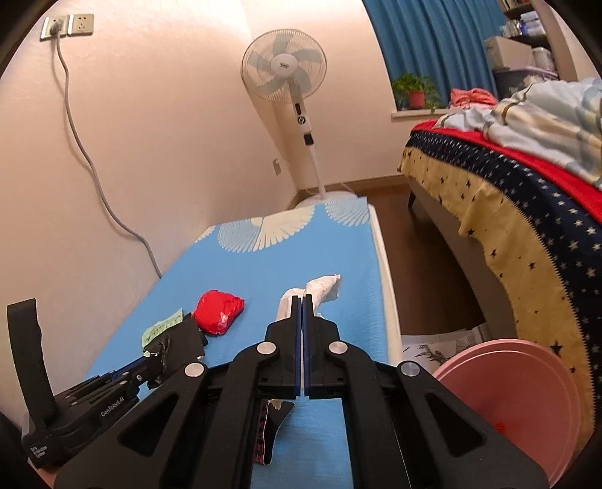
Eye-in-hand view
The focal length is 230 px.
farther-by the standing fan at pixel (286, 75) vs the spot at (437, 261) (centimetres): 15.4
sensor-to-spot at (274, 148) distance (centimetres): 127.5
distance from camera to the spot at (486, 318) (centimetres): 36.2
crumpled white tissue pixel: (324, 288)
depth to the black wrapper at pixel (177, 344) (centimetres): 19.4
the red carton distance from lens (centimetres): Red carton not visible.
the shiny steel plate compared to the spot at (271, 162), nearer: Not visible.
